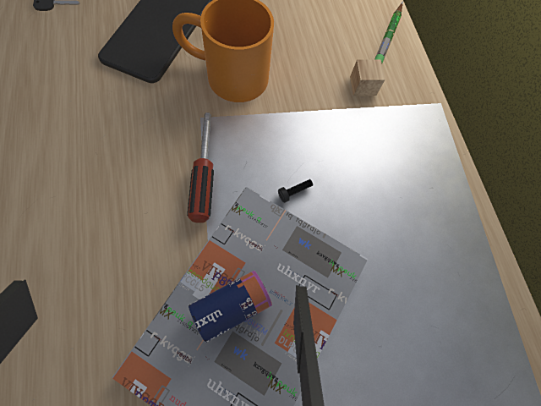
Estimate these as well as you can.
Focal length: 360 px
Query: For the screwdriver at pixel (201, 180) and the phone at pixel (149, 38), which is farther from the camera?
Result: The phone.
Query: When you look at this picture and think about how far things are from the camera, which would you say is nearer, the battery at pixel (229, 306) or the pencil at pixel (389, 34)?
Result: The battery.
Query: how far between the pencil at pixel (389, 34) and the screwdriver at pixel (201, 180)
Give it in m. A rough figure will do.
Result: 0.30 meters.
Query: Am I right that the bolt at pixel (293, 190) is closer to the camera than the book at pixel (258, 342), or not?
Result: No.
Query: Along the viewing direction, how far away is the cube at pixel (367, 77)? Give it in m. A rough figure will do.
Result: 0.39 meters.
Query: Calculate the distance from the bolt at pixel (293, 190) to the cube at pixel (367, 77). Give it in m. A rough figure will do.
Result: 0.16 meters.
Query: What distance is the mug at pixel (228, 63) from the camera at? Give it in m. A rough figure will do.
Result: 0.35 meters.
